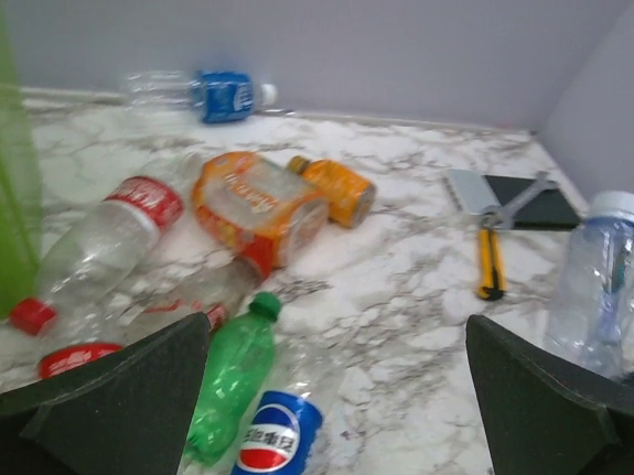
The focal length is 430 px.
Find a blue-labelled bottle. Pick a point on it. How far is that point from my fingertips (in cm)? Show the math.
Where the fingertips would meet: at (336, 324), depth ≈ 14.9 cm
Blue-labelled bottle: at (224, 96), depth ≈ 59.3 cm
Ahead = object depth - fingertip depth = 59.3 - 14.9 = 44.4 cm
Right of the fingertips ≈ -17.6 cm
Down from the fingertips ≈ -25.8 cm
Total distance = √(ahead² + right² + down²) = √(44.4² + (-17.6)² + (-25.8)²) = 54.3 cm
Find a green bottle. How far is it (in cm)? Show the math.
Position in the image: (240, 353)
Edges: (214, 463), (256, 294)
Span in pixels = √((256 - 214)² + (463 - 294)²) = 174 px
Real span ≈ 15.5 cm
Distance from the camera = focal length · real span / span in pixels = 430 · 15.5 / 174 = 38.3 cm
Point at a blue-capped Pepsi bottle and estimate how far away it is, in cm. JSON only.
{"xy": [278, 446], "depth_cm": 32.4}
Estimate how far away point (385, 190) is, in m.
0.645
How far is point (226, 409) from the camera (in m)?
0.339
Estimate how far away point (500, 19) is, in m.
0.692
